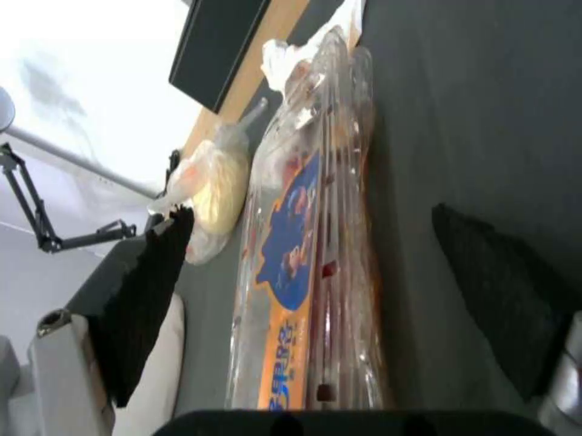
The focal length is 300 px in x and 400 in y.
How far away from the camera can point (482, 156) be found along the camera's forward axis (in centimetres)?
11.2

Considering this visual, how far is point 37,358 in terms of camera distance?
6.1cm

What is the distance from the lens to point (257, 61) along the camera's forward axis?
415 millimetres

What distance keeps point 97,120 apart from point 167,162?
0.188m

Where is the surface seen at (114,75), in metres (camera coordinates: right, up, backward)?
(-0.416, 0.253, -0.692)

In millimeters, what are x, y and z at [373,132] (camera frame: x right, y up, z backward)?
(45, 36, -163)

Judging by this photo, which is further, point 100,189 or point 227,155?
point 100,189

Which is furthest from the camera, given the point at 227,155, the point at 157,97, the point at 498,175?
the point at 157,97

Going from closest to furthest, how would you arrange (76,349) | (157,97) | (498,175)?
(76,349) < (498,175) < (157,97)

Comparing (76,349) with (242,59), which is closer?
(76,349)

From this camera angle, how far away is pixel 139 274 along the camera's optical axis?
0.086 meters

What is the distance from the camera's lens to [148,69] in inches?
26.66

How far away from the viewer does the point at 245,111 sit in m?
0.389

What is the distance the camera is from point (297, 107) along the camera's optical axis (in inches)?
7.89

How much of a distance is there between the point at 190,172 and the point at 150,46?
47.1 centimetres

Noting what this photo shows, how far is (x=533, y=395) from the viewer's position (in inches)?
2.97

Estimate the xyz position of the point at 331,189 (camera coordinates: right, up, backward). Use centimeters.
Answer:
(2.0, 1.1, -14.8)

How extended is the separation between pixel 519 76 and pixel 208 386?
27.1cm

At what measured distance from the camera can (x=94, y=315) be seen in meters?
0.070

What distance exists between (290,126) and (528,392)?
0.534 feet

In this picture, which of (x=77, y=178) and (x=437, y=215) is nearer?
(x=437, y=215)

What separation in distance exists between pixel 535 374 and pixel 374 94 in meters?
0.130

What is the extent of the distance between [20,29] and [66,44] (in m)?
0.085
